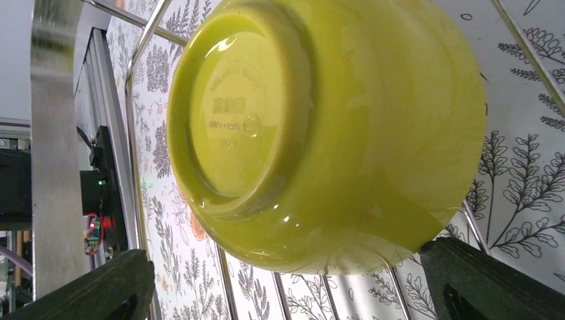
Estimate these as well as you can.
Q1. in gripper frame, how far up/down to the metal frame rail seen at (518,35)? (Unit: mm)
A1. 69 mm up.

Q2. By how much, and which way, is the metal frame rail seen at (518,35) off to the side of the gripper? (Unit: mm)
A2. 76 mm right.

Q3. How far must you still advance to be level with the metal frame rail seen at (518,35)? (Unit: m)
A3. 0.035 m.

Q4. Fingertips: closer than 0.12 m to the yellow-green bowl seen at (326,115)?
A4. Yes.

